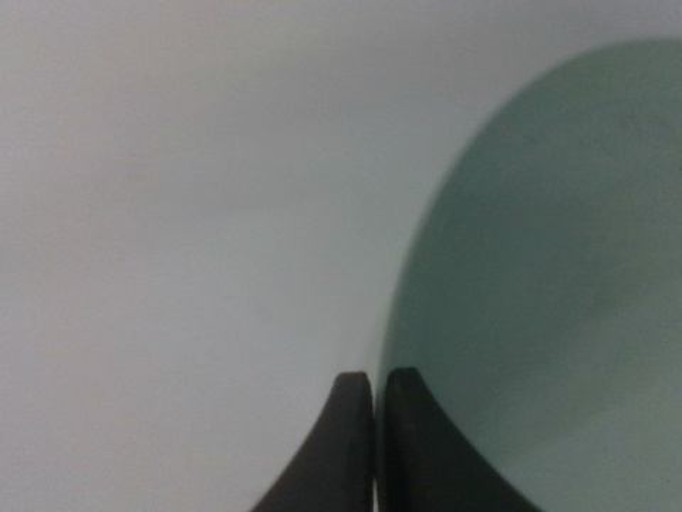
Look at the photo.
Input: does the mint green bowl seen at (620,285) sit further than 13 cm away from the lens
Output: yes
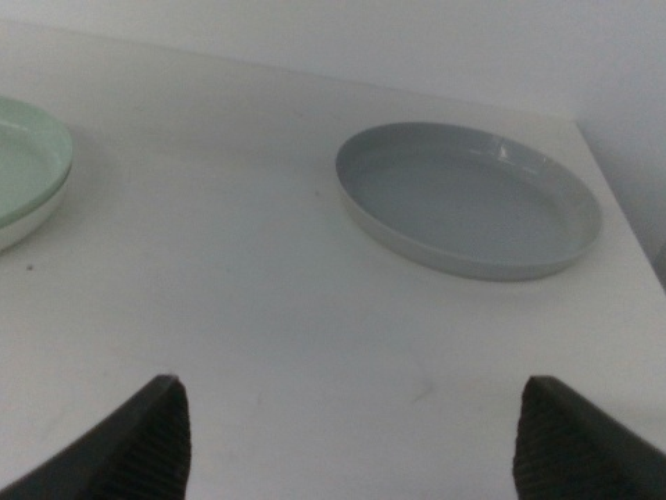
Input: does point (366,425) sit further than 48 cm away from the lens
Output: no
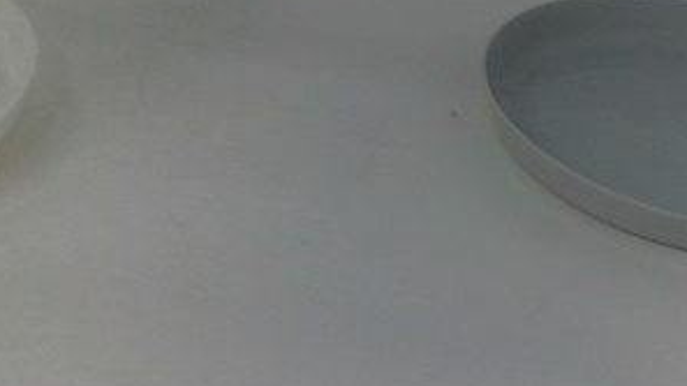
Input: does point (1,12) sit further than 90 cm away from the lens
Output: no
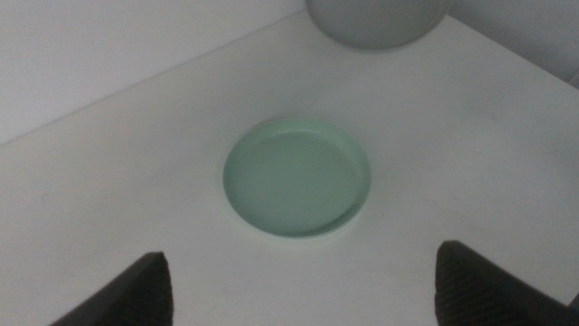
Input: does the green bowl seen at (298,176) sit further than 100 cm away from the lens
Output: no
